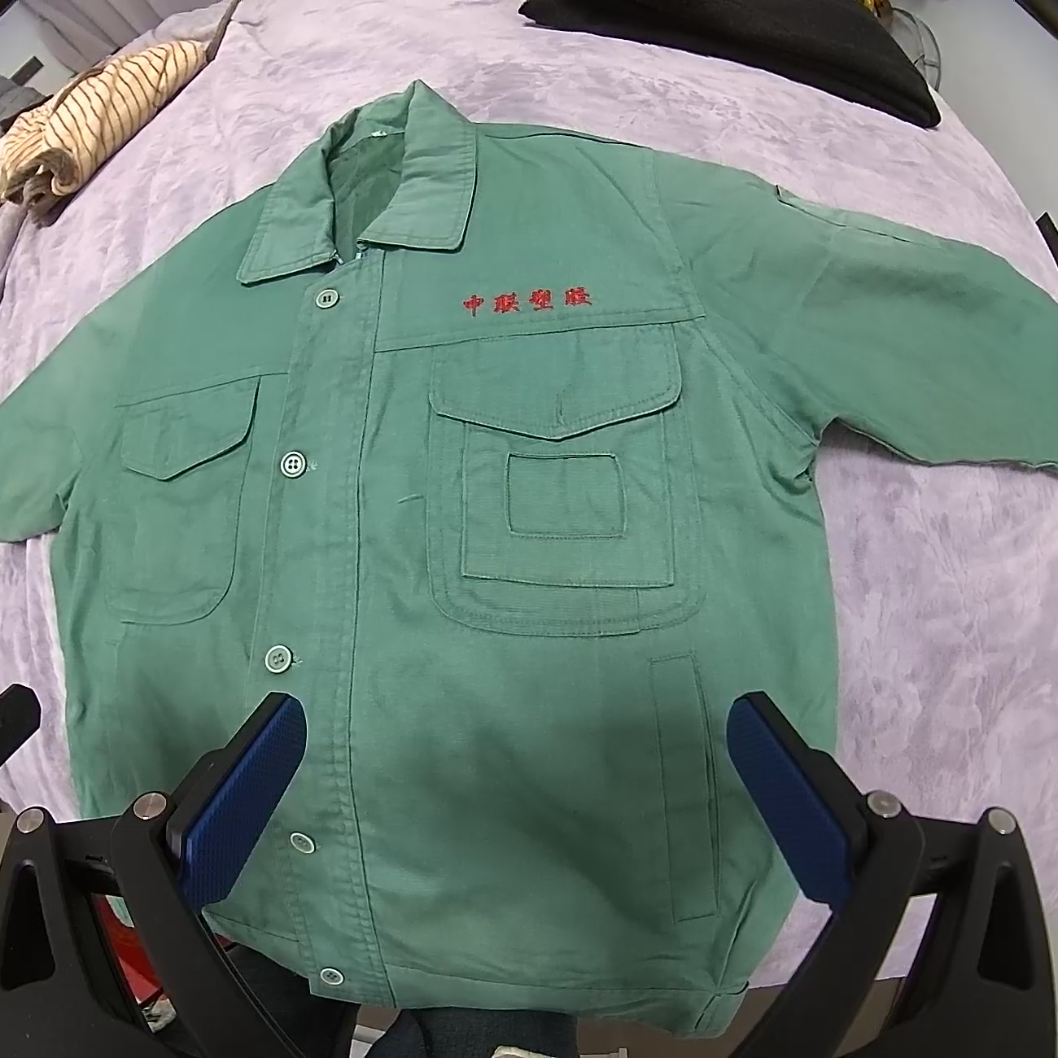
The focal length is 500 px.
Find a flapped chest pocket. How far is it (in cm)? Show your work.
Position in the image: (561, 472)
Opposite edges: (427, 493), (693, 474)
Apparent size = √((693 - 427)² + (493 - 474)²) = 267 px
Physical size ≈ 13.4 cm
Distance = focal length × physical size / apparent size = 500 × 13.4 / 267 = 25.1 cm
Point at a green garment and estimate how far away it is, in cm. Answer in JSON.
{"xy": [448, 446], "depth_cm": 25.4}
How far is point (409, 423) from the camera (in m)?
0.26
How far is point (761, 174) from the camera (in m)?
0.24
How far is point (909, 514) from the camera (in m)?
0.21
